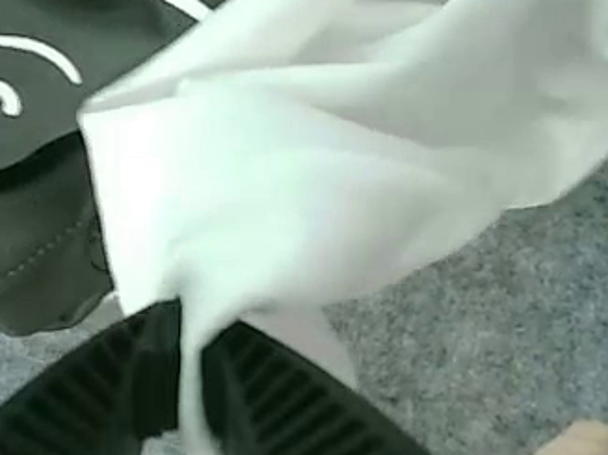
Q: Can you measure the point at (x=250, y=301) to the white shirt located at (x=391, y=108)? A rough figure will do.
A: 42 mm.
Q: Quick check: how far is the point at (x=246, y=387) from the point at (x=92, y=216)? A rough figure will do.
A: 87 mm.
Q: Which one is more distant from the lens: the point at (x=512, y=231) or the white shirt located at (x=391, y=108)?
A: The point at (x=512, y=231).
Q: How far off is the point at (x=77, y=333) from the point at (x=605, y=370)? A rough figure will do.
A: 146 mm.
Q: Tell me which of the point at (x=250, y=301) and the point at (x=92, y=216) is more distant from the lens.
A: The point at (x=92, y=216).
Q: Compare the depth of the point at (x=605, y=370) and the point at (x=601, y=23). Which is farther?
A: The point at (x=605, y=370).
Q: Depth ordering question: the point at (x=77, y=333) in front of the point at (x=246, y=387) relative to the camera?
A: No.
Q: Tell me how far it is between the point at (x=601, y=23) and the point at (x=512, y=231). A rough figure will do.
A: 82 mm.
